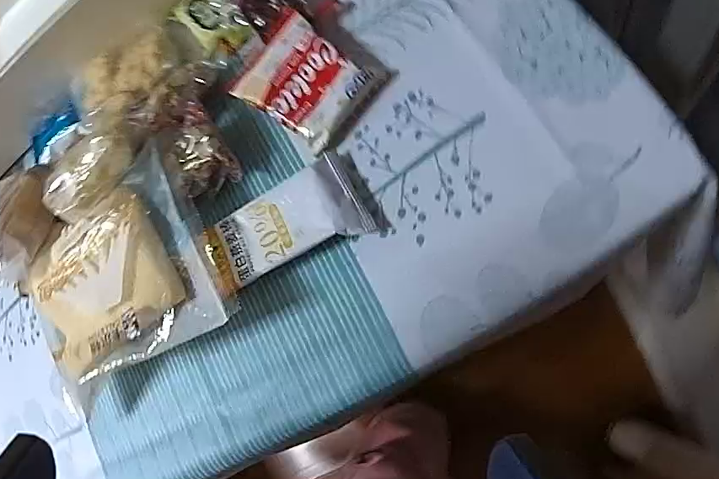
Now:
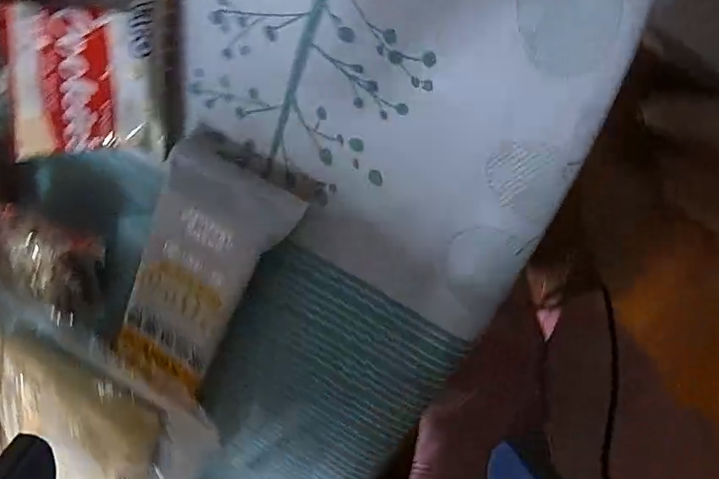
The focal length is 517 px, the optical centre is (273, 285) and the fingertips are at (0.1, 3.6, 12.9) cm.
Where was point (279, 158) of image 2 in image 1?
[377, 198]
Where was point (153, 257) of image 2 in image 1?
[270, 198]
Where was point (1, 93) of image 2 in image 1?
[244, 53]
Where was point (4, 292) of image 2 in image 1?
[156, 153]
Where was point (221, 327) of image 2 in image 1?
[277, 263]
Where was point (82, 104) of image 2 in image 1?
[295, 94]
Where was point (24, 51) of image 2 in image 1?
[282, 42]
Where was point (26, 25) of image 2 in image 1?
[297, 31]
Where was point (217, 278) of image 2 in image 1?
[299, 233]
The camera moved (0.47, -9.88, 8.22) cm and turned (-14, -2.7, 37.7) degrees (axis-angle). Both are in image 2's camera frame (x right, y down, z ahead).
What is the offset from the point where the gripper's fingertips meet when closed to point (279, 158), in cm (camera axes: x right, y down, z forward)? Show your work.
Match in image 1: (377, 198)
Lens distortion: small
Without the rotation = (377, 198) rotated by (14, 2.7, -37.7) degrees = (286, 8)
Shift in y = 8 - 158 = -150 px
Pixels from centre = 8 - 285 = -277 px
Depth = (focal length * move down - pixels from centre * move ahead) / shift = (517 * (-9.88) - (-277) * 8.22) / (-150) = (-5107.96 - (-2276.94)) / (-150) = -2831.02 / (-150) = 18.9 cm
Right of the camera = (x - centre x) * depth / focal length = (279 - 273) * 18.9 / 517 = 0.2 cm
Down from the camera = (y - centre y) * depth / focal length = (158 - 285) * 18.9 / 517 = -4.6 cm
Offset = (right, down, depth) - fingertips = (0.2, -4.6, 18.9) - (0.1, 3.6, 12.9) = (0.1, -8.2, 6.0) cm
Would closing now pinch that exact spot? no
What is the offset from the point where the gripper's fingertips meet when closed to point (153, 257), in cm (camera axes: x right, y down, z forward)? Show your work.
Match in image 1: (270, 198)
Lens distortion: small
Without the rotation = (270, 198) rotated by (14, 2.7, -37.7) degrees = (195, 84)
Shift in y = 84 - 257 = -173 px
Pixels from centre = 84 - 285 = -201 px
Depth = (focal length * move down - pixels from centre * move ahead) / shift = (517 * (-9.88) - (-201) * 8.22) / (-173) = (-5107.96 - (-1652.22)) / (-173) = -3455.74 / (-173) = 20.0 cm
Right of the camera = (x - centre x) * depth / focal length = (153 - 273) * 20.0 / 517 = -4.6 cm
Down from the camera = (y - centre y) * depth / focal length = (257 - 285) * 20.0 / 517 = -1.1 cm
Offset = (right, down, depth) - fingertips = (-4.6, -1.1, 20.0) - (0.1, 3.6, 12.9) = (-4.7, -4.7, 7.1) cm
Would closing now pinch that exact spot? no
